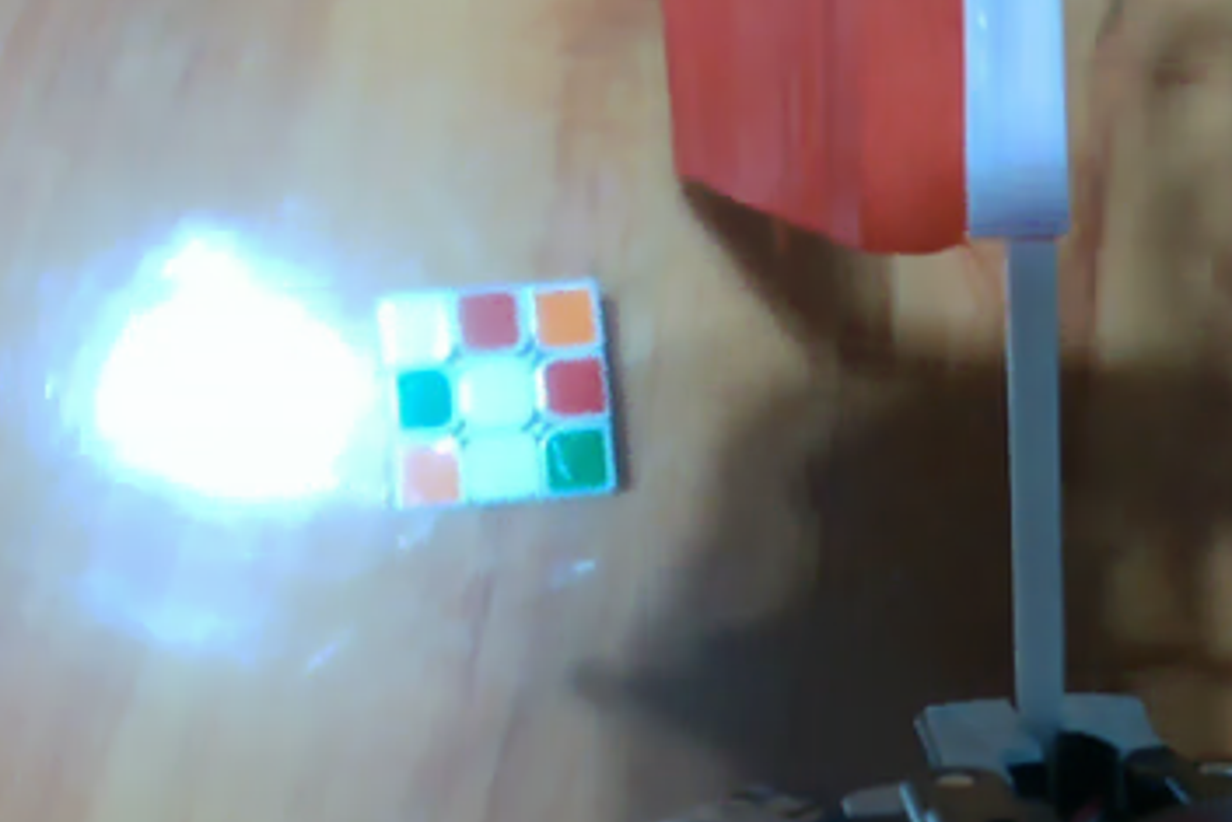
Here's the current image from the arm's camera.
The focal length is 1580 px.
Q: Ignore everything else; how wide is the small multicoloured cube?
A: 2.1 inches
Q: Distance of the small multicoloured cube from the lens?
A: 15.5 inches
